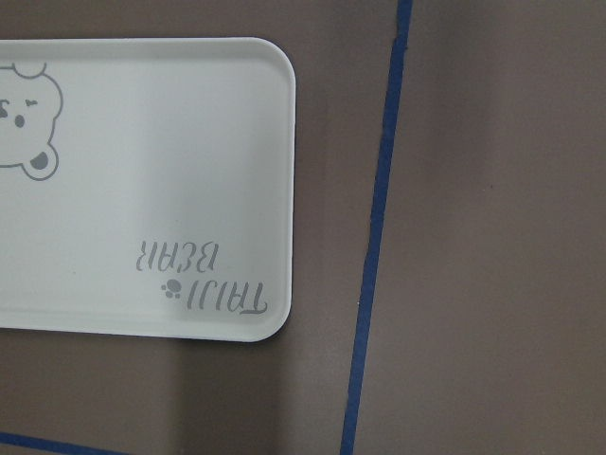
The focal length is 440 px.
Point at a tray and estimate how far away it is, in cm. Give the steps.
Position in the image: (148, 149)
Opposite edges: (147, 39), (147, 335)
Size in pixels = 335 - 39 = 296 px
Actual size ≈ 22.8 cm
Distance = focal length × actual size / size in pixels = 440 × 22.8 / 296 = 33.9 cm
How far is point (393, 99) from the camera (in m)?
0.322
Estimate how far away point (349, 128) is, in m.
0.326
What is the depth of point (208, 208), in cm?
34.0
